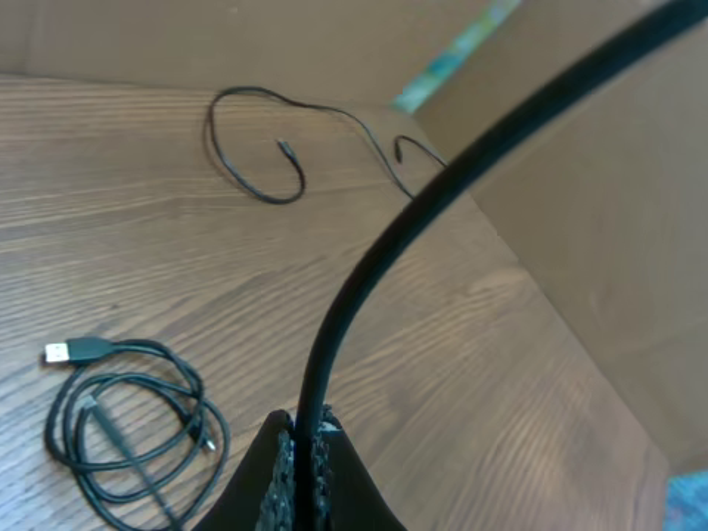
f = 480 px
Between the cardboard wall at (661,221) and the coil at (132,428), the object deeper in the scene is the cardboard wall.
